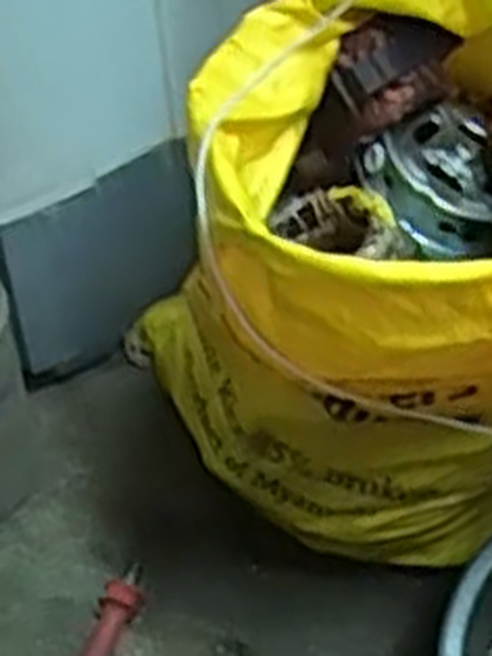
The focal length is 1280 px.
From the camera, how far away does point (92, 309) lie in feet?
3.37

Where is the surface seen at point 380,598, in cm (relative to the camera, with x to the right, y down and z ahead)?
(9.5, 19.2, 90.6)

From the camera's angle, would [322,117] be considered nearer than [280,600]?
Yes

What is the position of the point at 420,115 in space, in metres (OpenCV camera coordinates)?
(0.113, -0.137, 0.837)

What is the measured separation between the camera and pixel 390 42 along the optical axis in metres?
0.81

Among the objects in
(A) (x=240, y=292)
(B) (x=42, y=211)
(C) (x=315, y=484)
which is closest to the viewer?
(A) (x=240, y=292)

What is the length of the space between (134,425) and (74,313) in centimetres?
10.1

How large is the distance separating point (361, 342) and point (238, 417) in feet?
0.73

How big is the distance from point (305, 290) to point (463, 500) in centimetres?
26.5

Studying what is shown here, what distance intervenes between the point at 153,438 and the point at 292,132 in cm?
31.9

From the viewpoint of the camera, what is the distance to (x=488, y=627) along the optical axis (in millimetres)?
825

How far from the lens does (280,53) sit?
0.74m

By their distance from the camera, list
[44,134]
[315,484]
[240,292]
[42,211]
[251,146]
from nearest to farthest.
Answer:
[240,292] < [251,146] < [315,484] < [42,211] < [44,134]

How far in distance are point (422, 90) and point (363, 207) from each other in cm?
12.1

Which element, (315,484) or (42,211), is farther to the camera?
(42,211)

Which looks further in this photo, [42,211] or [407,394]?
[42,211]

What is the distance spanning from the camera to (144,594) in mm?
901

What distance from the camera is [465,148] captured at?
0.84m

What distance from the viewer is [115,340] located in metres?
1.07

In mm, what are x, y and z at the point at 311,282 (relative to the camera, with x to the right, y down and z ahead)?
(32, -22, 631)

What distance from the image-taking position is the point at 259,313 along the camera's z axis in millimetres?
688

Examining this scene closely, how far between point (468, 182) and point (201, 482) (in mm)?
304

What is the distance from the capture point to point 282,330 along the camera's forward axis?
68.6 centimetres
